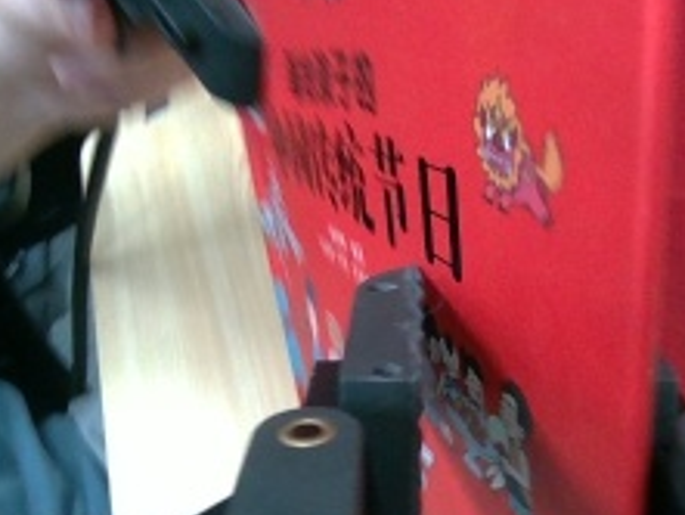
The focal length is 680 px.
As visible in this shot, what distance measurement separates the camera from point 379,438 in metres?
0.07

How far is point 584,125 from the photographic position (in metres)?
0.06

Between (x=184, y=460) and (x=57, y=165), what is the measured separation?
1.172 feet

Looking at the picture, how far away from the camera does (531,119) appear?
0.07 metres

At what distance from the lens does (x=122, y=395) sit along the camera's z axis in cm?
39.6

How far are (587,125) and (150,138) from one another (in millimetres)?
543

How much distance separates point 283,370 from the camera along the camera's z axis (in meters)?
0.35

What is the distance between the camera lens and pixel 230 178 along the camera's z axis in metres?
0.48

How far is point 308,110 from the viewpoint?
16.9 cm

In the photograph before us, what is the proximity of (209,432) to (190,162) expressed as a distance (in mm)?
233

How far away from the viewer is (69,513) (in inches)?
14.65

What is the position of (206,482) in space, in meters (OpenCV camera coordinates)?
(-0.065, 0.109, 0.332)

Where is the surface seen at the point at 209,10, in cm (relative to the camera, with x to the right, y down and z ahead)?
(-3.5, -6.7, 19.1)

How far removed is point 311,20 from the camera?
0.15 metres

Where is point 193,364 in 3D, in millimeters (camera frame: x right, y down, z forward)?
(-81, 60, 386)
